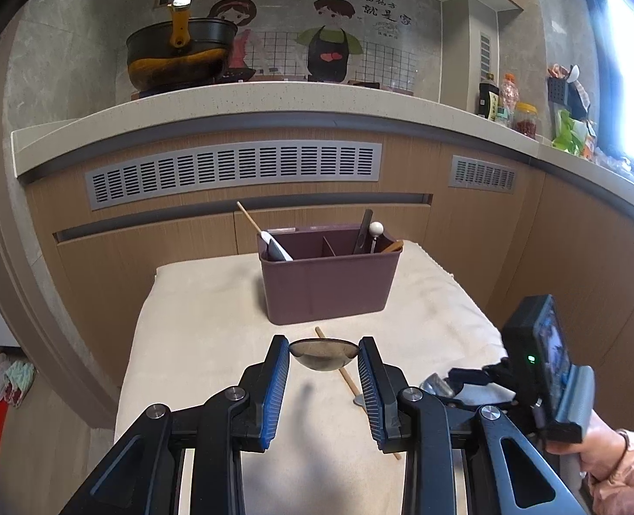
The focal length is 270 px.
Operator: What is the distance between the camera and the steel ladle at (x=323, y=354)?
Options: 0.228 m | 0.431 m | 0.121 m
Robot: 0.121 m
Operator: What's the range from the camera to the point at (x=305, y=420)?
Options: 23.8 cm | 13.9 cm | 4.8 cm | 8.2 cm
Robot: 23.8 cm
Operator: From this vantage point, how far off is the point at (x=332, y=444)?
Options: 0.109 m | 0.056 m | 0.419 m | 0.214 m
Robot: 0.214 m
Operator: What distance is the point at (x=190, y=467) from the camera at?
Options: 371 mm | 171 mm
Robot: 171 mm
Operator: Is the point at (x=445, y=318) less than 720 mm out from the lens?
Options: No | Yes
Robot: Yes
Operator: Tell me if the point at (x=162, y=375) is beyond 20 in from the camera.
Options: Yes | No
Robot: No
